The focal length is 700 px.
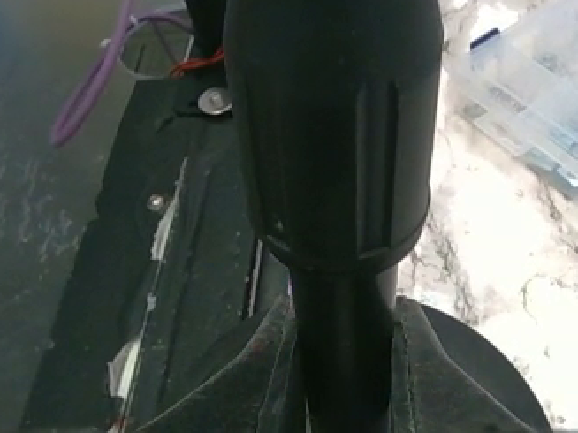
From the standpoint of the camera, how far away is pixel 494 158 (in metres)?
0.472

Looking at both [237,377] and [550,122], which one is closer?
[237,377]

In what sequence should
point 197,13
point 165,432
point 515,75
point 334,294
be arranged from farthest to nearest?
point 197,13
point 515,75
point 334,294
point 165,432

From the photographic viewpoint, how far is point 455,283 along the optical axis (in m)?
0.420

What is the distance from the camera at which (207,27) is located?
57.5cm

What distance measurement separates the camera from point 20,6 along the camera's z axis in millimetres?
710

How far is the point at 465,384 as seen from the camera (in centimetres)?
9.3

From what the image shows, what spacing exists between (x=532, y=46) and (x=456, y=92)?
6.5 cm

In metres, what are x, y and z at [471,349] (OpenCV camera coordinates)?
(0.049, 0.036, 0.181)

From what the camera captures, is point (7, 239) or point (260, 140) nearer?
point (260, 140)

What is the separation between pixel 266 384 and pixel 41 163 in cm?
50.5

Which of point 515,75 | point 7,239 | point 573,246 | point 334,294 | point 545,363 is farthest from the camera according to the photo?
point 7,239

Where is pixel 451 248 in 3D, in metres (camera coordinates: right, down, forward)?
(0.105, 0.021, 0.436)

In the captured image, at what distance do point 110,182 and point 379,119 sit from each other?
0.469 metres

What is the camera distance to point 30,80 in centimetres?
63.3

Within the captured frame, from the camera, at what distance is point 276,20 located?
0.263 ft

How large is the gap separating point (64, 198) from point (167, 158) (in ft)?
0.261

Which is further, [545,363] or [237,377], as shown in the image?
[545,363]

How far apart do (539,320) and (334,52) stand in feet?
1.153

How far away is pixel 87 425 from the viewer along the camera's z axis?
0.417 meters

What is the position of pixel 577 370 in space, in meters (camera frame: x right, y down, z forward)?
(0.161, 0.086, 0.368)

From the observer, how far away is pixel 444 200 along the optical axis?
1.511 feet

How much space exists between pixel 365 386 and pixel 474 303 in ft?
0.992
